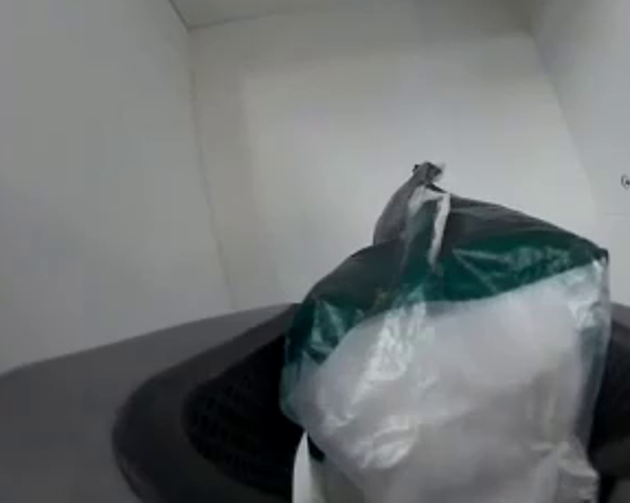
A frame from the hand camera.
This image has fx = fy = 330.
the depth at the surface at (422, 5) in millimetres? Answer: Around 278 mm.
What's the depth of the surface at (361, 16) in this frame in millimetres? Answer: It's about 286 mm away.
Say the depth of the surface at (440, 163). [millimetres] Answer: It's roughly 297 mm from the lens.
